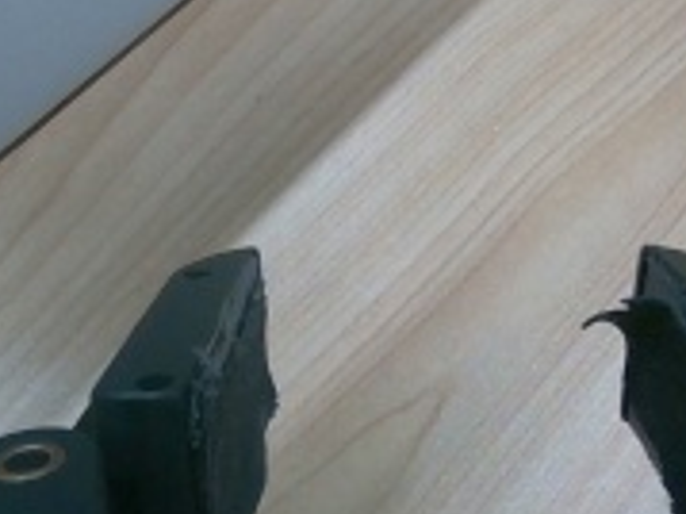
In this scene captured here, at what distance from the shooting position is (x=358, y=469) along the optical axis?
15.4cm

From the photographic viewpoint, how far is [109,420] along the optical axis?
0.250 ft

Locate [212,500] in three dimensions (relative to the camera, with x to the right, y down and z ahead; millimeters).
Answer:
(-12, 23, 79)

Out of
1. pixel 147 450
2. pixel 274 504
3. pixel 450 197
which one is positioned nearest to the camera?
pixel 147 450

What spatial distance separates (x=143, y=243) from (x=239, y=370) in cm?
8.0

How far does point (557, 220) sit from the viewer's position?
6.87 inches

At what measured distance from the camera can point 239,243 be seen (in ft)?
0.550

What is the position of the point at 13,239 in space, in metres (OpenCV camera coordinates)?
(-0.063, -0.003, 0.164)

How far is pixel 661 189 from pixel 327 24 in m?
0.081

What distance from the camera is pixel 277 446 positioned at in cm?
15.4

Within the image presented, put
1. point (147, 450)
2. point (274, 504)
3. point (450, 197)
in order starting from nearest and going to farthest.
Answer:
point (147, 450) → point (274, 504) → point (450, 197)

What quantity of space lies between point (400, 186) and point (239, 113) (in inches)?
1.44

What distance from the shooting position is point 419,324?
0.164 m

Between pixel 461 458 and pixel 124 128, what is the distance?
0.094 m

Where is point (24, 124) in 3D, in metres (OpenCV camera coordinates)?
(-0.060, -0.025, 0.164)

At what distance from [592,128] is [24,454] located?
0.472 ft

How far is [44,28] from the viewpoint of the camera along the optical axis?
5.84 inches

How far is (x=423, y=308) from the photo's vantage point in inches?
6.52

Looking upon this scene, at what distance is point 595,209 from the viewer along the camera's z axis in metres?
0.176

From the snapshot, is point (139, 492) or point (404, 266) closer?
point (139, 492)

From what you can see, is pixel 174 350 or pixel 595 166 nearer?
pixel 174 350

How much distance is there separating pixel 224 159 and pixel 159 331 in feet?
0.293

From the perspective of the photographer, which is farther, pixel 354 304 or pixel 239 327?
pixel 354 304
